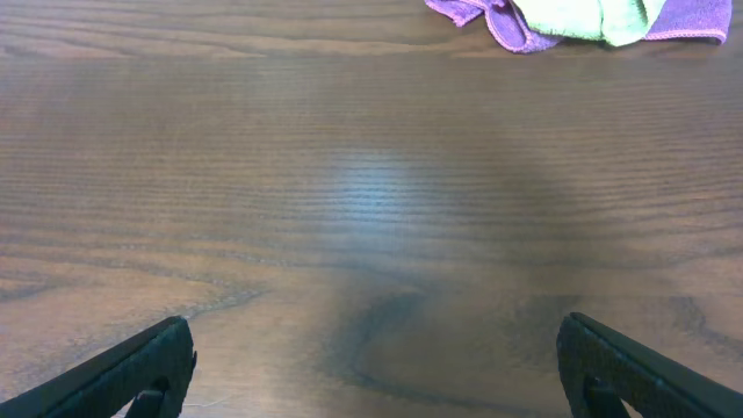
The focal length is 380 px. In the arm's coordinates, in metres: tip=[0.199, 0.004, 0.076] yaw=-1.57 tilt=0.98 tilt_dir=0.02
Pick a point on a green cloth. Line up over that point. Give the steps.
Green cloth: pixel (612, 21)
Going straight down, the gripper lands at: (372, 386)
Offset right in the picture ≈ 0.170 m
Offset up in the picture ≈ 0.235 m
Picture right, in the arm's axes = (cos(yaw), sin(yaw)) = (cos(-1.57), sin(-1.57)) = (0.001, -1.000)
Picture up, in the arm's axes = (-sin(yaw), cos(yaw)) = (1.000, 0.001)
Move = offset right * picture right + offset up * picture up = 0.170 * (0.001, -1.000) + 0.235 * (1.000, 0.001) = (0.235, -0.170) m
New position = tip + move = (0.199, 0.004) + (0.235, -0.170) = (0.434, -0.166) m
Length of the move = sqrt(0.235^2 + (-0.170)^2) = 0.290 m
Lined up before the move (within 0.02 m)? 0.290 >= 0.02, so no
